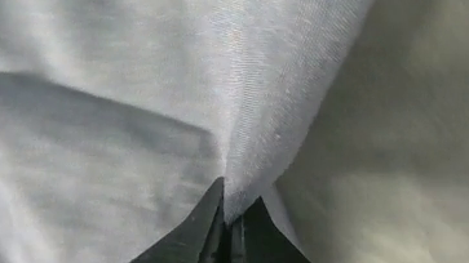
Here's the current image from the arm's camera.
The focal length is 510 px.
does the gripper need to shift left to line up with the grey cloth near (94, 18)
yep
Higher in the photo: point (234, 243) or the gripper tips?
the gripper tips
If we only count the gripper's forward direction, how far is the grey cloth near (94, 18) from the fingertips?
about 0.046 m
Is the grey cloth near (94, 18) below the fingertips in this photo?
nope
